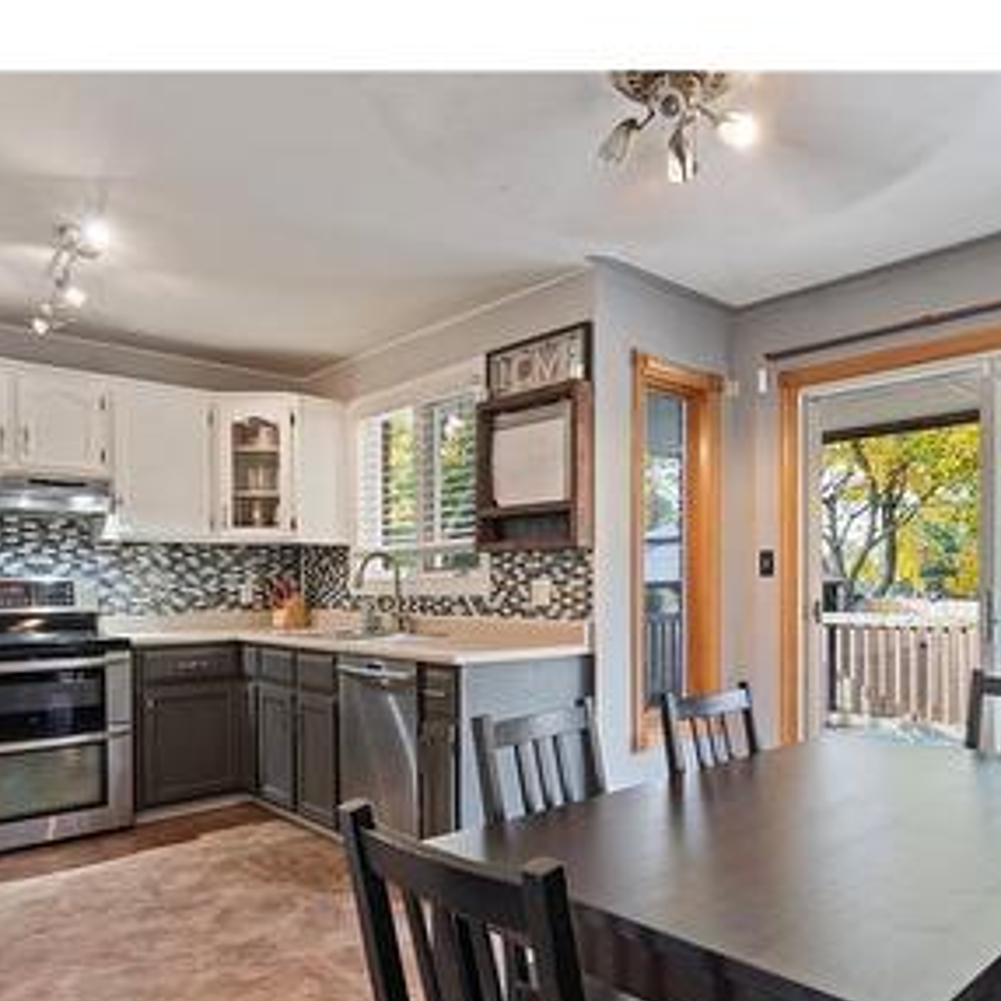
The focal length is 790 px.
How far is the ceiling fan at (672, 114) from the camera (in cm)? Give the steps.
Edges: (605, 136), (759, 136)
Physical span ≈ 26.6 cm
Span in pixels = 759 − 605 = 154 px
Distance = focal length × physical span / span in pixels = 790 × 26.6 / 154 = 136.5 cm
